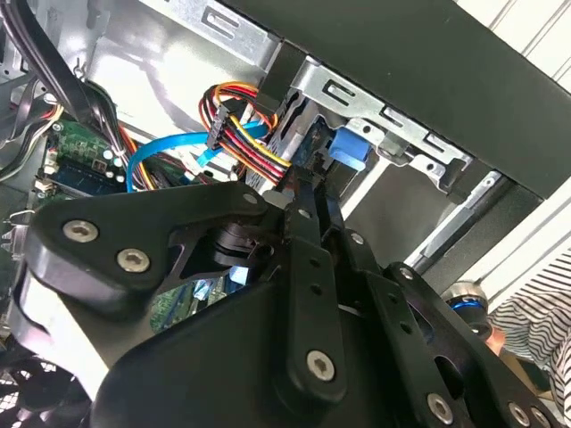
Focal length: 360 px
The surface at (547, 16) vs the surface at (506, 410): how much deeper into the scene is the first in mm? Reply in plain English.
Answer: How much farther the surface at (547, 16) is than the surface at (506, 410) from the camera: 198 millimeters.
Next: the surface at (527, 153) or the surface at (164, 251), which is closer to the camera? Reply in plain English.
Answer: Comparing the surface at (527, 153) with the surface at (164, 251), the nearer to the camera is the surface at (164, 251).
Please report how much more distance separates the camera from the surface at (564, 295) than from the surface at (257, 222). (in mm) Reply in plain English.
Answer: From the viewpoint, the surface at (564, 295) is farther than the surface at (257, 222) by approximately 515 millimeters.
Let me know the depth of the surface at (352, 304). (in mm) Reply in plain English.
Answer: The estimated depth of the surface at (352, 304) from the camera is 103 millimeters.
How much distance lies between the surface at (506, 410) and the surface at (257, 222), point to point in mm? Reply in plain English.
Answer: Measured point to point, the surface at (506, 410) and the surface at (257, 222) are 79 millimeters apart.
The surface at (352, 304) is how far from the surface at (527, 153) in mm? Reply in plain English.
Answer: The direct distance between the surface at (527, 153) and the surface at (352, 304) works out to 98 millimeters.
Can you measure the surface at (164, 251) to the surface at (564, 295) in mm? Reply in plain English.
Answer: Taking depth into account, the surface at (164, 251) and the surface at (564, 295) are 778 millimeters apart.
